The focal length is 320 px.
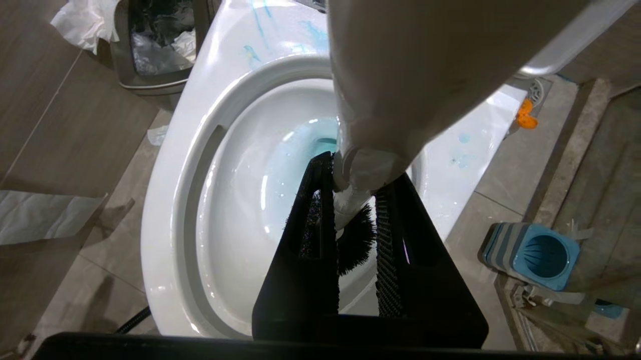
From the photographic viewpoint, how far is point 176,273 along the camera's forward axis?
399 millimetres

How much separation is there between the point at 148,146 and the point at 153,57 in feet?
1.109

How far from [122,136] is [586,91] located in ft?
3.702

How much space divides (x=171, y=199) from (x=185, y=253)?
7.4cm

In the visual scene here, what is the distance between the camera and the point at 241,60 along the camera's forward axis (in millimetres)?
421

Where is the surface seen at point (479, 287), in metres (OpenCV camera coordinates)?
(0.372, 0.255, 0.768)

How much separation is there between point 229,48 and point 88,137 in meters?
0.489

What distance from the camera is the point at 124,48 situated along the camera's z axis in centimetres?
56.6

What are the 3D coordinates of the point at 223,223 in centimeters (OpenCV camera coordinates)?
(-15.3, 6.6, 49.3)

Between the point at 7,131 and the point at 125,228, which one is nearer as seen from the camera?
the point at 7,131

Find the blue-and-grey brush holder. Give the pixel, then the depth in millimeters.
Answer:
(536, 253), 625 millimeters

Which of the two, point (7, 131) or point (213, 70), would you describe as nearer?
point (213, 70)

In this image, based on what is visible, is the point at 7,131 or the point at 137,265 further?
the point at 137,265

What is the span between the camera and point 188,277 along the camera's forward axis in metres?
0.417

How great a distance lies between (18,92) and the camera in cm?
53.7

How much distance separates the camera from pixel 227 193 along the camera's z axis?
0.505 meters

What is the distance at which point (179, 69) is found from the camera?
0.614 m

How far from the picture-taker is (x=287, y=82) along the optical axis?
47.7 cm
